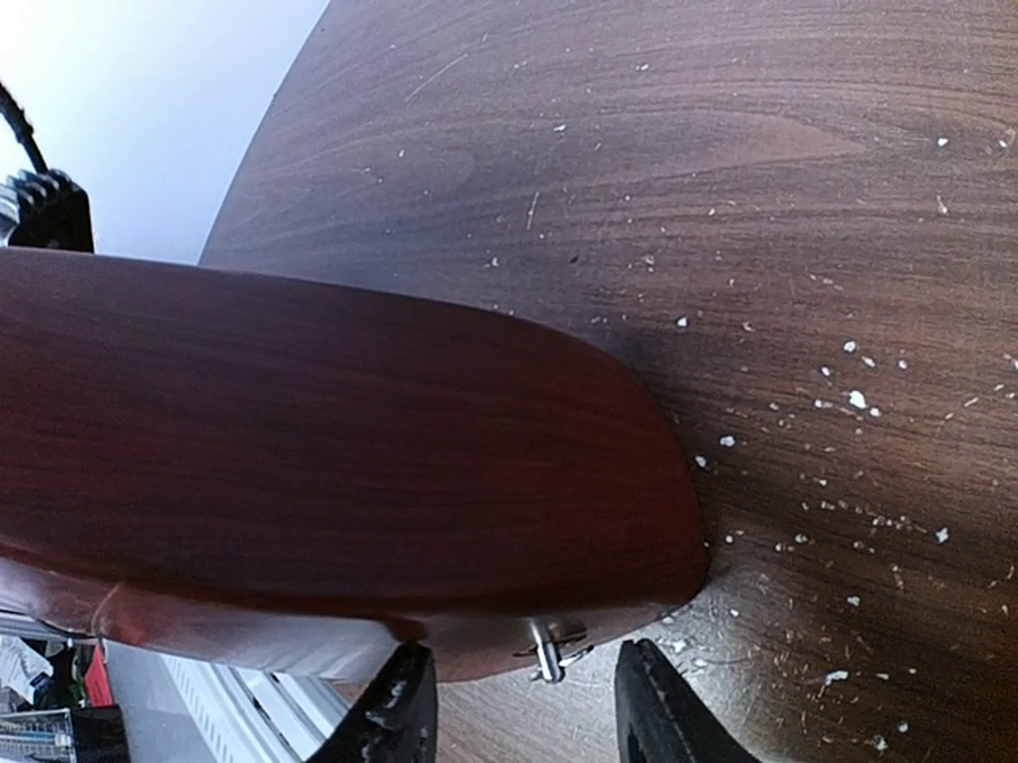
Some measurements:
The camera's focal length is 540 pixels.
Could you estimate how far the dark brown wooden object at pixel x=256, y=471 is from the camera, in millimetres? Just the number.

79

